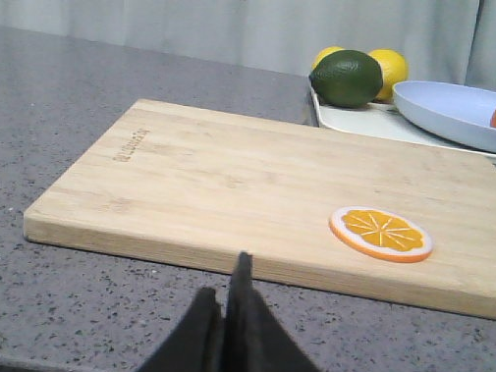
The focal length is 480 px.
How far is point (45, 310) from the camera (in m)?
0.213
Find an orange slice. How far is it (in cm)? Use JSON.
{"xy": [381, 235], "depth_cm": 27.6}
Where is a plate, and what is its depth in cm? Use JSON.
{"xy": [468, 103], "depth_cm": 64.5}
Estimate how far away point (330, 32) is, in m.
0.731
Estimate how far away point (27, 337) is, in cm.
19.9
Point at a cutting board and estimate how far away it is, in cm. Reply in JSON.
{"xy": [183, 186], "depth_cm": 30.7}
